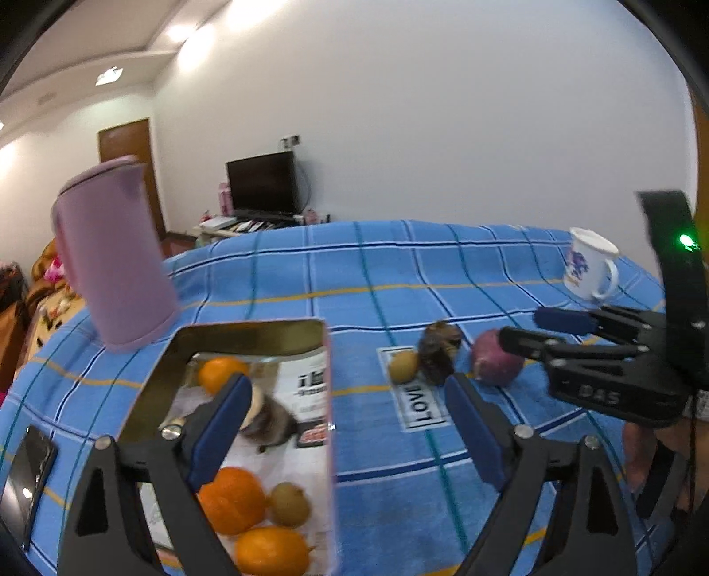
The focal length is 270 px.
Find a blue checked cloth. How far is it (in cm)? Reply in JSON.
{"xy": [414, 504], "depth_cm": 13.1}
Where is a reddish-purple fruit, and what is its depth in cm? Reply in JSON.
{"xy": [496, 367], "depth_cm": 19.2}
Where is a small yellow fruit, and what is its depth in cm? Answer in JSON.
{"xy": [404, 363], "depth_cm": 21.6}
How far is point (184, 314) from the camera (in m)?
0.328
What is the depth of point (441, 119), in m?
1.068
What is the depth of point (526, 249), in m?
0.393
